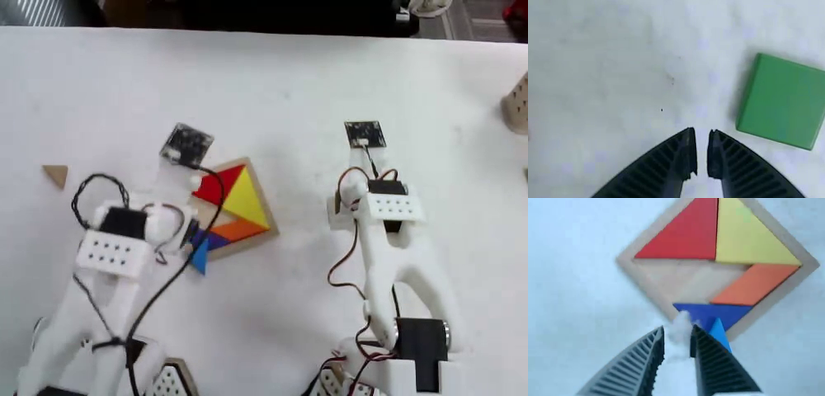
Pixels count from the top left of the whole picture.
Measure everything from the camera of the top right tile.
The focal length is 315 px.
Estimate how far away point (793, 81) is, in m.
0.136
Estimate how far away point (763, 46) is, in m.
0.141
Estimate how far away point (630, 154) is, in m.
0.151
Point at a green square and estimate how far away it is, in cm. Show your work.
Pixel: (788, 102)
Edge pixels: (774, 140), (797, 63)
Size in the image = √((797 - 774)² + (140 - 63)²) = 80 px
Physical size ≈ 3.5 cm
Distance = focal length · physical size / size in the image = 315 · 3.5 / 80 = 13.8 cm
